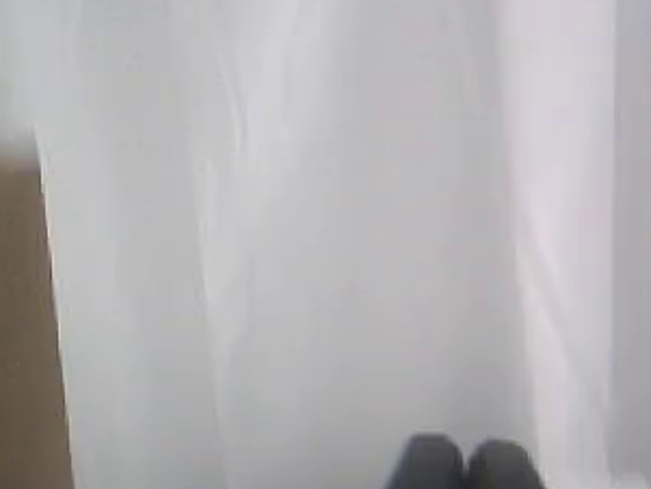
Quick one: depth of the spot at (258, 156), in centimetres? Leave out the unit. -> 76.6
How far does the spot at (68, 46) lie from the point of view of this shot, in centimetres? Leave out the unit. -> 74.6
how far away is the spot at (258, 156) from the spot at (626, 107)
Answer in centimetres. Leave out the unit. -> 26.4
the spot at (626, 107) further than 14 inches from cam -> yes
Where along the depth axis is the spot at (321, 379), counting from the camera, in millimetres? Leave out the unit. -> 810
